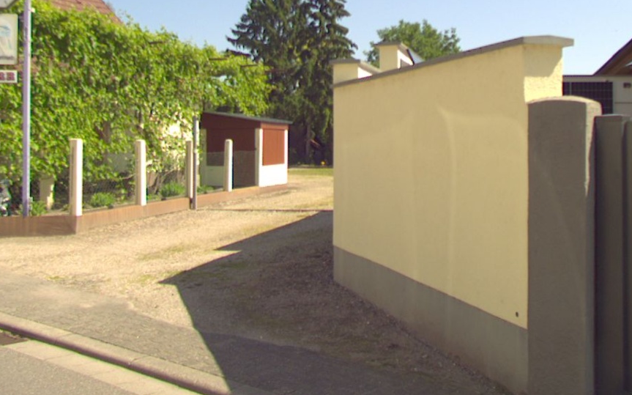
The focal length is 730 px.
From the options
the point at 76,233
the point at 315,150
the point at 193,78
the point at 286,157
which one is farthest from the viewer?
the point at 315,150

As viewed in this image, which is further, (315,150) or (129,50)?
(315,150)

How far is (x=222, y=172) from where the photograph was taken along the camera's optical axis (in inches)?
798

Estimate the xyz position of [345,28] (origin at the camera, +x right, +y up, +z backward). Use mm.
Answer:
(2553, 14172, -61900)

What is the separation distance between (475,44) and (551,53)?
1.99 ft

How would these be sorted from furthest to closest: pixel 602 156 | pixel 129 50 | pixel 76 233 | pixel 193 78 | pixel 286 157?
1. pixel 286 157
2. pixel 193 78
3. pixel 129 50
4. pixel 76 233
5. pixel 602 156

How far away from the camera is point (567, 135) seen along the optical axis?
4.13 metres

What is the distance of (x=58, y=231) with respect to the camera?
460 inches

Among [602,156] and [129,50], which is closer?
[602,156]

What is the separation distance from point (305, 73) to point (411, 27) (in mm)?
19746

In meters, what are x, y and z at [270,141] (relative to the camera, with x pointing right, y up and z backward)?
(-1.30, 1.56, -20.63)

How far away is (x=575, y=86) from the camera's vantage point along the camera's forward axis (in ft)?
13.6

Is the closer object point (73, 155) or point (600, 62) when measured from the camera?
point (73, 155)

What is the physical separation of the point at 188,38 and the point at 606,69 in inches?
465

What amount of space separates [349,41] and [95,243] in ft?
179

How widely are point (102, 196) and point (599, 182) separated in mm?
12064

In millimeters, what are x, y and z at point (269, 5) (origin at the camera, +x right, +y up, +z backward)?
(-3945, 15679, -60187)

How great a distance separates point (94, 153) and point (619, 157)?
12238mm

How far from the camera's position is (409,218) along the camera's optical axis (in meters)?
5.99

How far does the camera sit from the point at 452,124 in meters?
5.21

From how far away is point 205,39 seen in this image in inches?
811

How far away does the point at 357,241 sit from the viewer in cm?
1057

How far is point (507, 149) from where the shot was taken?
14.8 feet
